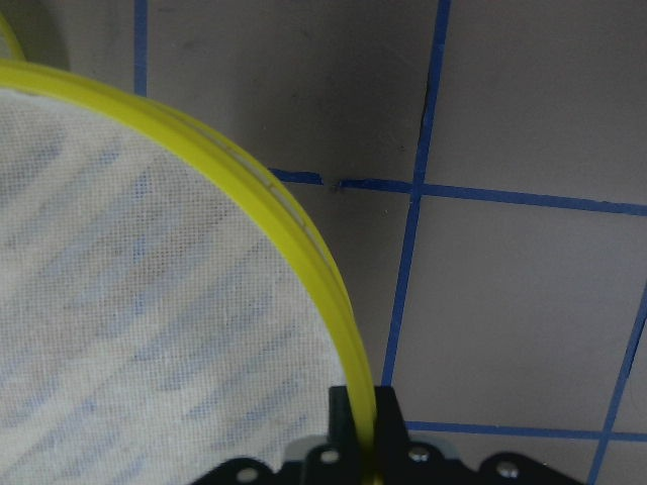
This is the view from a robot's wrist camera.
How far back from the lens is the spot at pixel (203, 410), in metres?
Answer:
0.154
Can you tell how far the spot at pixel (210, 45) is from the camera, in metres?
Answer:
0.370
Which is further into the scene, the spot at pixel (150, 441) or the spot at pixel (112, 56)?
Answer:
spot at pixel (112, 56)
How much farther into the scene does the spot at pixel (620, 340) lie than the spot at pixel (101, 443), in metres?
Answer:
0.293
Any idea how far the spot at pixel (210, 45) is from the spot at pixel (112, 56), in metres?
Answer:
0.078
